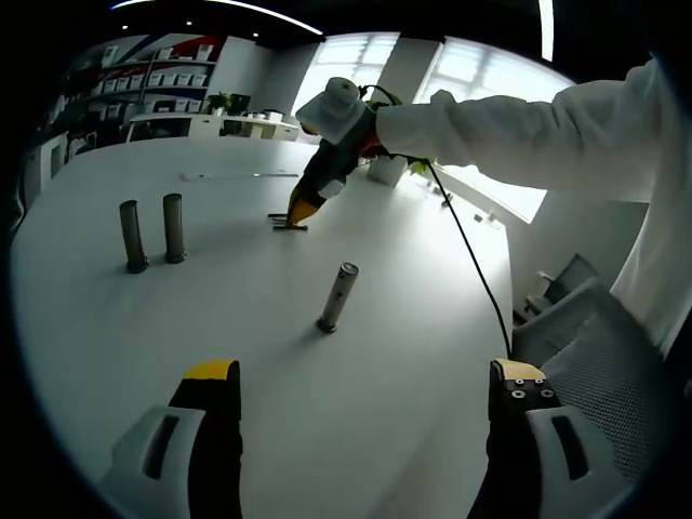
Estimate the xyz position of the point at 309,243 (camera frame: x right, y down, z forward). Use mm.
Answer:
(-66, -27, 293)

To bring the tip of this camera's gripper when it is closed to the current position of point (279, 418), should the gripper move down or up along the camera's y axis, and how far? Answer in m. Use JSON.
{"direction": "down", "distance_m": 0.037}

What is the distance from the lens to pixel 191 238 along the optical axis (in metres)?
0.21

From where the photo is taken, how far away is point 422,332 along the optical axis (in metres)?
0.23

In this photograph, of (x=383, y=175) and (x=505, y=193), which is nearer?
(x=383, y=175)

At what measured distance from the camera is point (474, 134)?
0.20 m

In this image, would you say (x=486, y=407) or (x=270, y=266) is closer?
(x=486, y=407)

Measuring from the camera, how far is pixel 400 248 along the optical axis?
0.39 meters

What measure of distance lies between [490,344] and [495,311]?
0.325ft

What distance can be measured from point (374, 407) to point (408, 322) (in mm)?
108

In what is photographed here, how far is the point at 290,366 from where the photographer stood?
147 millimetres

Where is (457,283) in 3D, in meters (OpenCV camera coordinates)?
(0.162, 0.033, 0.356)

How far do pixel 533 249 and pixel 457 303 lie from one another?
2.30 metres

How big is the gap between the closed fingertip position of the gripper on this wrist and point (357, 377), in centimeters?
5.2

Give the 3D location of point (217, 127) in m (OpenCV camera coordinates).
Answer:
(-1.733, -1.668, 2.015)

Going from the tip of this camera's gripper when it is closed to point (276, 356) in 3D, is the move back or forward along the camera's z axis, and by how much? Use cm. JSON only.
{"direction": "forward", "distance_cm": 3.3}

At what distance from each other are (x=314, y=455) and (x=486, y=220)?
1529 mm

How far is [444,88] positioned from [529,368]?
3.02m

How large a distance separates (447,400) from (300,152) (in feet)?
3.10

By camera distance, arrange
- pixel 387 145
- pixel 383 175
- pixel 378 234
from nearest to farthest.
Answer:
pixel 387 145 → pixel 378 234 → pixel 383 175

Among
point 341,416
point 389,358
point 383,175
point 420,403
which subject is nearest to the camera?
point 341,416

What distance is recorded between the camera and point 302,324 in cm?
18.3

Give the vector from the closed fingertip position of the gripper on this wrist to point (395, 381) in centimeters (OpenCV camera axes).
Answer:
(2.5, 3.6, 5.1)

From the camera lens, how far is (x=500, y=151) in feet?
0.64

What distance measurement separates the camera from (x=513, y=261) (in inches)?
80.53

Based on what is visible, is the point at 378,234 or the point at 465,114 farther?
the point at 378,234

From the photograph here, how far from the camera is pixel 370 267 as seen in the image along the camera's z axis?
0.30 m
